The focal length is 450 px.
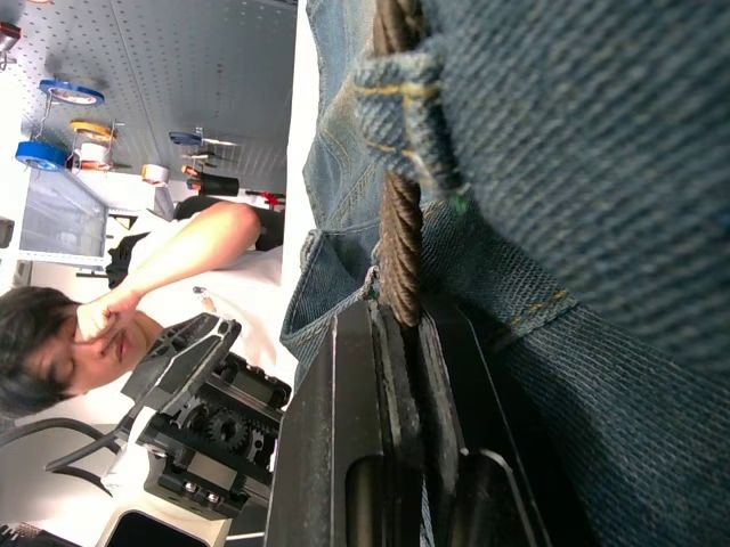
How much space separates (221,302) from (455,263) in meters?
0.80

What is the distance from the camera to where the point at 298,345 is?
15.1 centimetres

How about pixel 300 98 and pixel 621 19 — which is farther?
pixel 300 98

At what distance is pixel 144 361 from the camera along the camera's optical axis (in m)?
0.21

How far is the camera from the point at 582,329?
0.08 m

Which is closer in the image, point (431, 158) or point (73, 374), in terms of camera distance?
point (431, 158)

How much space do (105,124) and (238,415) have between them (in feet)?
3.33

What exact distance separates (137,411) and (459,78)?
0.18 m

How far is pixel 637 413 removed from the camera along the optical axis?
69 millimetres

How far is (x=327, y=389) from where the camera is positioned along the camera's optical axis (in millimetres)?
65

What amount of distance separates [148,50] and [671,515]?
0.89 metres

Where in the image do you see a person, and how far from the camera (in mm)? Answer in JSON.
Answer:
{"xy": [70, 331], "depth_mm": 718}

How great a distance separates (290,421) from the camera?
0.212 ft

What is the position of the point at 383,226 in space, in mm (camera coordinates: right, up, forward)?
(3, 8, 86)

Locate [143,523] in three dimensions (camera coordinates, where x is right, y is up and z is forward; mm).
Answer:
(-80, -92, 155)

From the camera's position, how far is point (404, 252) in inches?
3.20

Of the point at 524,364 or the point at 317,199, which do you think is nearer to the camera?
the point at 524,364

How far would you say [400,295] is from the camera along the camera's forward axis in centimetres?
8.2
